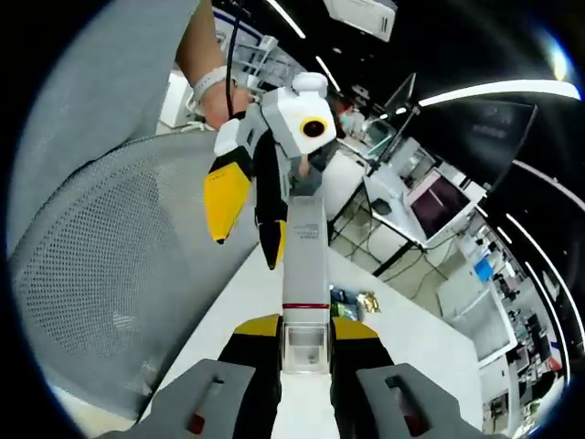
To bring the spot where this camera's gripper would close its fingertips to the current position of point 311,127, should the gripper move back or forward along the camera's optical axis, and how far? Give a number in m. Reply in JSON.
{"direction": "forward", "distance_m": 0.042}

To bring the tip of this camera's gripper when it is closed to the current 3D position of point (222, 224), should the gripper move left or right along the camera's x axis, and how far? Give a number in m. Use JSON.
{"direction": "left", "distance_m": 0.057}

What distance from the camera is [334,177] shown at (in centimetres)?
170.4

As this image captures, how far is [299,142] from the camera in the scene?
7.32 inches

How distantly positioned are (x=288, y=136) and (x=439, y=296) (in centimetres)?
316.1

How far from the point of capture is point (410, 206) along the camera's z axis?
0.75 m

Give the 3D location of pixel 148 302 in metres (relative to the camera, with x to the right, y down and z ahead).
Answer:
(-0.207, 0.096, 0.181)

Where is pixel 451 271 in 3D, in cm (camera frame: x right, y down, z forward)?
(286.0, 81.3, 293.9)

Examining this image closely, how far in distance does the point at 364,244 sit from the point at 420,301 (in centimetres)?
111.6

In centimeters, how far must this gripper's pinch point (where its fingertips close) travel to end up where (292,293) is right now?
3.4

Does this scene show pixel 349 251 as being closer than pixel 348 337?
No

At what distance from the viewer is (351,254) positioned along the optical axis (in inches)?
75.12

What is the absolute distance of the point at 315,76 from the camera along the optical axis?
0.15 meters

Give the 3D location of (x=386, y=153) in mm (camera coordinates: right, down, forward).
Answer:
(612, -576, 1288)

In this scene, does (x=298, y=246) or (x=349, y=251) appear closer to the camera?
(x=298, y=246)

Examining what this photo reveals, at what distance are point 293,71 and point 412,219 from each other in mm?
5304

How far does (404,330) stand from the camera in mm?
431

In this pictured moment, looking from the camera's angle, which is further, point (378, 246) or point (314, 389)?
point (378, 246)

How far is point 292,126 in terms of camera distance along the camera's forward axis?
0.550 ft

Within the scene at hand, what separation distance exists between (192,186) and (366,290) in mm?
456

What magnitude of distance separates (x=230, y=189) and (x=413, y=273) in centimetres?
289.7

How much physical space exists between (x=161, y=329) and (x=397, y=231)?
2.121 feet

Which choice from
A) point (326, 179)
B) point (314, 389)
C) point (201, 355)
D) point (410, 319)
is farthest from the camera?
point (326, 179)

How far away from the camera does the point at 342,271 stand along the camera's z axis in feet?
1.57

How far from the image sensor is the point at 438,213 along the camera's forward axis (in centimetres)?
58.1

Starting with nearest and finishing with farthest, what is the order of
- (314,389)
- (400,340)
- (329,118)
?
(329,118) → (314,389) → (400,340)

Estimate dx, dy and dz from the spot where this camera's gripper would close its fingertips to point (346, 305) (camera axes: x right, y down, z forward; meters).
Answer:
(0.081, 0.110, 0.269)
